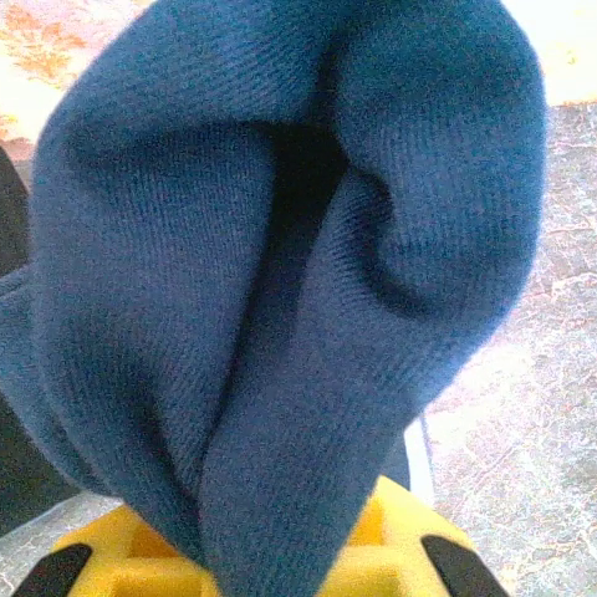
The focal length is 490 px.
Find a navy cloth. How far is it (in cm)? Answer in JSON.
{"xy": [192, 229], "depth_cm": 6.1}
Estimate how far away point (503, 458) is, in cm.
32.8
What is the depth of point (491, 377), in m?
0.342
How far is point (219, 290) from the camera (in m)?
0.062
